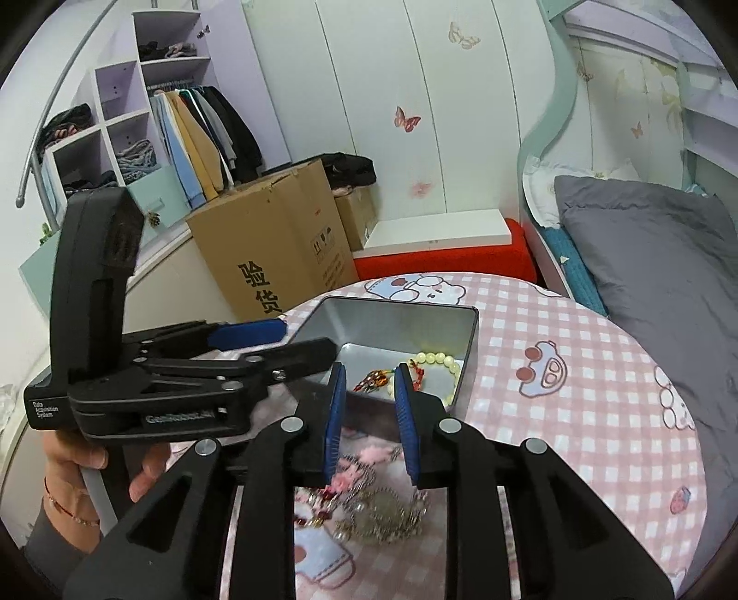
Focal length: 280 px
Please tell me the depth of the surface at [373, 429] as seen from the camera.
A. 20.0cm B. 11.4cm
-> A.
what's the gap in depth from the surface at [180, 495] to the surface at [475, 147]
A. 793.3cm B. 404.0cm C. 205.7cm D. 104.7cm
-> D.
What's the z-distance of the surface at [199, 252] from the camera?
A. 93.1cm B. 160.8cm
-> A.
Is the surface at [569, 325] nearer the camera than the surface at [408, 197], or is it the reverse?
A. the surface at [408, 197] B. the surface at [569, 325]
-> B.
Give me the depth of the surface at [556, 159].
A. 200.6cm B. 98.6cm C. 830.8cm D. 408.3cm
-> B.
